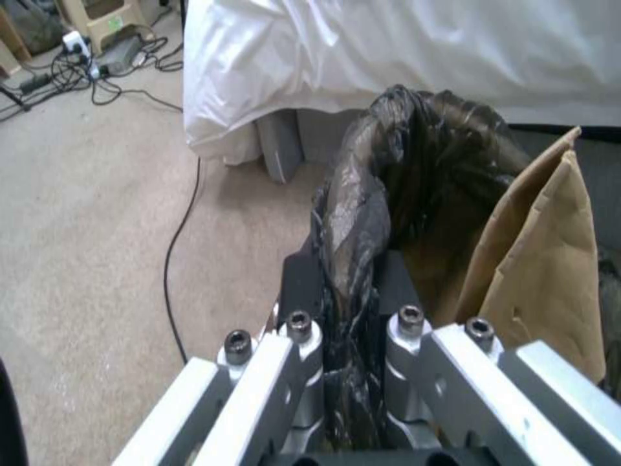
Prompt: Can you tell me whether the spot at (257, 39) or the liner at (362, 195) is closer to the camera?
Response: Of the liner at (362, 195) and the spot at (257, 39), the one nearer the lens is the liner at (362, 195).

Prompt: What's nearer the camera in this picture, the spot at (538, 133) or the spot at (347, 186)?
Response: From the camera's viewpoint, the closer of the spot at (538, 133) and the spot at (347, 186) is the spot at (347, 186).

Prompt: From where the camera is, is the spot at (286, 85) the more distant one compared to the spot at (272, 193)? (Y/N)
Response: N

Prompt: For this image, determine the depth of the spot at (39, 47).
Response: From the lens, the spot at (39, 47) is about 195.5 centimeters away.

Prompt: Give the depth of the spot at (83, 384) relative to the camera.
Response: From where the picture was taken, the spot at (83, 384) is about 64.6 centimeters away.

